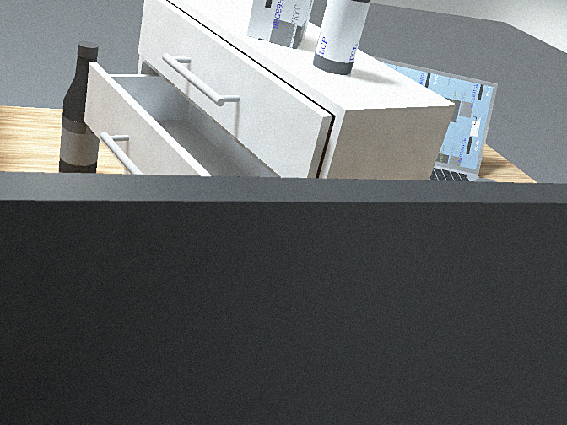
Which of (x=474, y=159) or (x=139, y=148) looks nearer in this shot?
(x=139, y=148)

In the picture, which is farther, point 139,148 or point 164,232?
point 139,148

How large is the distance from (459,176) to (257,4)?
79.1cm

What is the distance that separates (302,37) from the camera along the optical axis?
2.886 feet

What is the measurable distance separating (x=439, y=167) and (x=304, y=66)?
0.784 meters

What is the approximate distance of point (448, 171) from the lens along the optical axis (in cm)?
149.7

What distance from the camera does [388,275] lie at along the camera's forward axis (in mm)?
315

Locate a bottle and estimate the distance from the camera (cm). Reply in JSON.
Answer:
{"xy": [73, 122], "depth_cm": 106.4}

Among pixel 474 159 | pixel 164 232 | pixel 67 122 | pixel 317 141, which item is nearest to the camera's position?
pixel 164 232

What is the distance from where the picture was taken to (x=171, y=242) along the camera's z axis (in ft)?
0.857

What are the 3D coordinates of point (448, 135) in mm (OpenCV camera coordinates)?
(362, -169, 1511)

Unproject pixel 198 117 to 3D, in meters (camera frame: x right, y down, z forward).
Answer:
(-0.137, -0.153, 1.108)

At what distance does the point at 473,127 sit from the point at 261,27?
2.647ft

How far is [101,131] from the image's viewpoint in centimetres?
99.8

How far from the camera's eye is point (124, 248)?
0.836ft

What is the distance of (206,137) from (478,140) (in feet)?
2.286

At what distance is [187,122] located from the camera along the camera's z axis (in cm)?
113.1

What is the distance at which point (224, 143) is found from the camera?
3.457 feet
